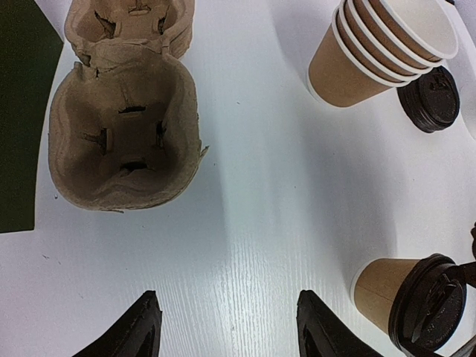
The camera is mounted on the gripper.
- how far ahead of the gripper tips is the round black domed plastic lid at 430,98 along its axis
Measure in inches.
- 7.4 inches
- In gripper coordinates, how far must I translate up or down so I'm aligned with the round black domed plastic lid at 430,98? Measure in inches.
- up: 2.8 inches
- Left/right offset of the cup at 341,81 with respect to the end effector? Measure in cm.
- right: 9.5 centimetres
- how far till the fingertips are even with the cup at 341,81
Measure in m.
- 0.150 metres
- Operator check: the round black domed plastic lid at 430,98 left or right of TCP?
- right
